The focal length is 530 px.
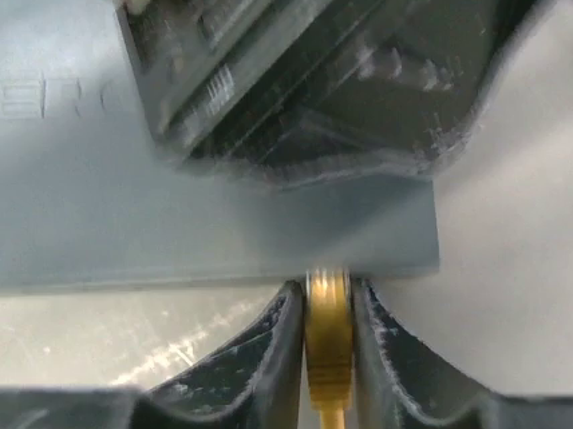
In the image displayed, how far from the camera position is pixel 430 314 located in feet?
0.494

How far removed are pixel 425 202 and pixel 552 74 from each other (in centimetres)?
6.3

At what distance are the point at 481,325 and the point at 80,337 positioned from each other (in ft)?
0.381

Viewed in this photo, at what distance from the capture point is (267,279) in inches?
6.15

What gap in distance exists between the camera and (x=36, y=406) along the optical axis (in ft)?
0.114

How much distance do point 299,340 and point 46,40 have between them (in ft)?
0.420

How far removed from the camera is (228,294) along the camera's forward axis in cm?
15.6

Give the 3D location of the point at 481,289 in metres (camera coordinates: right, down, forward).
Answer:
(0.058, 0.022, 0.151)

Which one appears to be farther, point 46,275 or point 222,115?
point 46,275

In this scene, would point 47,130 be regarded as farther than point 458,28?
Yes

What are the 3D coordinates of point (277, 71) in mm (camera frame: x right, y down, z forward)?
(-1, -16, 61)

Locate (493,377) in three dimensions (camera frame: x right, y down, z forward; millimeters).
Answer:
(60, 47, 145)

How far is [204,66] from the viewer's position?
0.063 m

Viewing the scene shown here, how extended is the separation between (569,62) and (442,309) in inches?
3.70

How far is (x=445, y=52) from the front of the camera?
8.8 cm

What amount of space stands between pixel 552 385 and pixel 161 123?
5.29 inches

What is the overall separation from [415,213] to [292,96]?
0.323ft

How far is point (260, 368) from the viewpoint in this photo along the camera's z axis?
8.6cm

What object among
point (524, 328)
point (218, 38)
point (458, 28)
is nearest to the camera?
point (218, 38)

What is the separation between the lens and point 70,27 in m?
0.174

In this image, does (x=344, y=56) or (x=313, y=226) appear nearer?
(x=344, y=56)

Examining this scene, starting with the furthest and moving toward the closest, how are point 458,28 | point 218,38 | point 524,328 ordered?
1. point 524,328
2. point 458,28
3. point 218,38

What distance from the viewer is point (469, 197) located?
15.8cm
